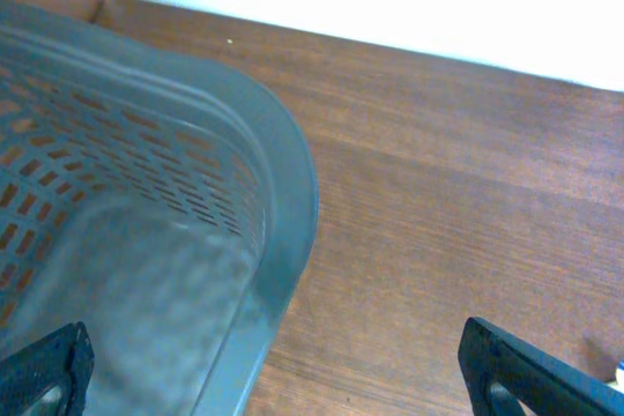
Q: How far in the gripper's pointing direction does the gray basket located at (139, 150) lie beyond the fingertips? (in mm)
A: 183 millimeters
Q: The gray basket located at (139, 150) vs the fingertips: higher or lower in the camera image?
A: higher
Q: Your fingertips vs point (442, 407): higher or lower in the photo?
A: higher
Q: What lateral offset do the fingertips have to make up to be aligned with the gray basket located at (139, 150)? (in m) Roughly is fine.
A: left: 0.10 meters
